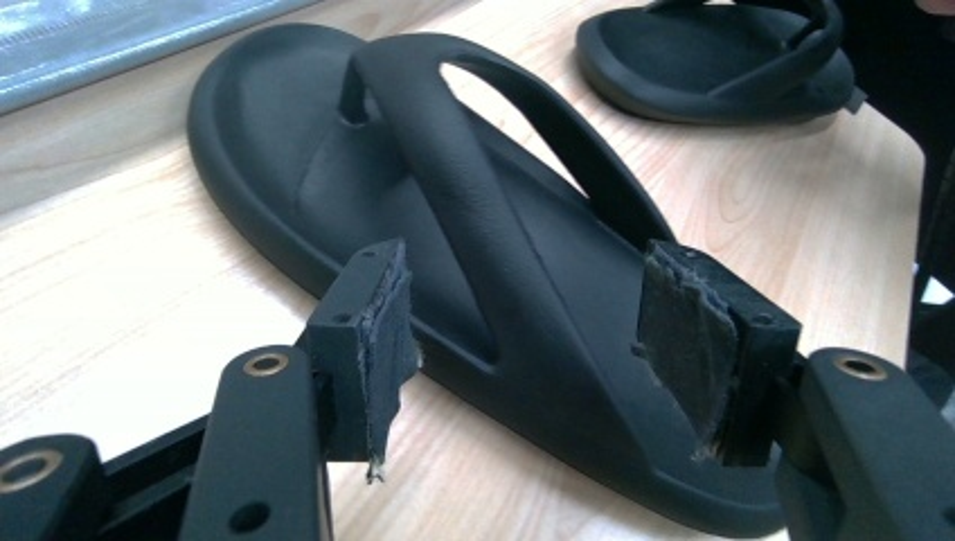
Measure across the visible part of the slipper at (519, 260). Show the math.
Actual span ≈ 11.3 cm
Edge pixels: (436, 380), (603, 142)
Apparent span = √((603 - 436)² + (380 - 142)²) = 291 px
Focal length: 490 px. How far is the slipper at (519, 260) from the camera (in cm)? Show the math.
Depth = focal length × actual span / apparent span = 490 × 11.3 / 291 = 19.0 cm
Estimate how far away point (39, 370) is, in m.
0.141
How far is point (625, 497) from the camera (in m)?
0.169
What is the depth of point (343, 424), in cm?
7.7
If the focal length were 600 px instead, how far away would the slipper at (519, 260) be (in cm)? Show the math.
Depth = focal length × actual span / apparent span = 600 × 11.3 / 291 = 23.3 cm
